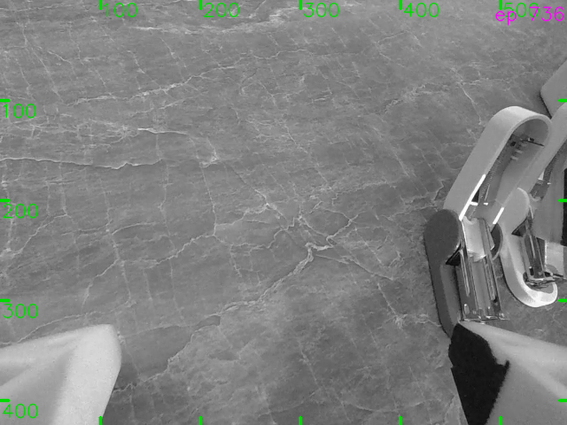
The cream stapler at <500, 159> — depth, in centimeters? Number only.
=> 16.3
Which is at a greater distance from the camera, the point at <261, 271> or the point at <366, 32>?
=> point at <366, 32>
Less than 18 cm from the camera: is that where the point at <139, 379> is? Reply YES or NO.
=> YES
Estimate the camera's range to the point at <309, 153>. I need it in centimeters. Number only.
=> 19.8
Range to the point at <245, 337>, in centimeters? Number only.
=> 14.1
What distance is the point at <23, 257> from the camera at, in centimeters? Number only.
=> 13.3
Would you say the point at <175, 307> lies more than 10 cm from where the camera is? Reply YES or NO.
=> YES
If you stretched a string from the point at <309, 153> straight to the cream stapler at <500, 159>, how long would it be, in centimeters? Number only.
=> 9.5
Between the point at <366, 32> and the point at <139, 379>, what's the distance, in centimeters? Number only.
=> 28.2
